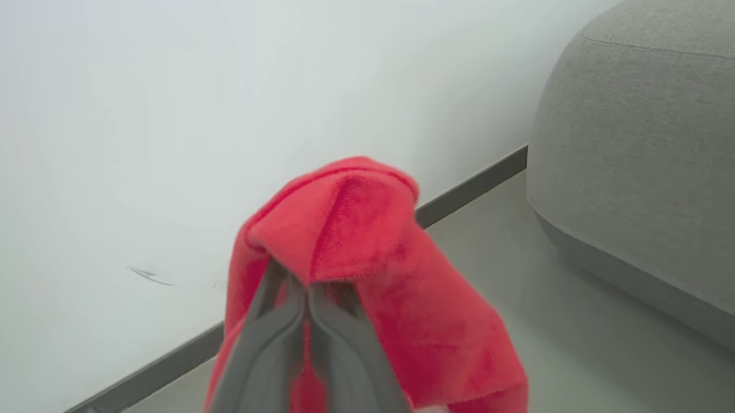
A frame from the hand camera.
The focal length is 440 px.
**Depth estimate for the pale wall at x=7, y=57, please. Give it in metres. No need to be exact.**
Looks like 0.35 m.

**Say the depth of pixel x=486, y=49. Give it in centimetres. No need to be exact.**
About 69 cm from the camera.

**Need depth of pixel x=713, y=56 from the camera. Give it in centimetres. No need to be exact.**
That's 37 cm.

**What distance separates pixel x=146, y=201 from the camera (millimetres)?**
Roughly 475 mm from the viewpoint.

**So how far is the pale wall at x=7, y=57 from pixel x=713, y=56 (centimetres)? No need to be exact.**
About 60 cm, straight-line.

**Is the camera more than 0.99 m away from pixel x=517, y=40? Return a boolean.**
False

